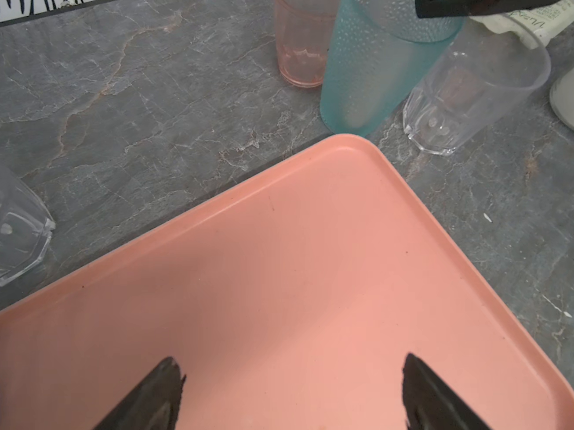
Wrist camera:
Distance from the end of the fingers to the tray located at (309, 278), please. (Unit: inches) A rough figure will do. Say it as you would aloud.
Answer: five inches
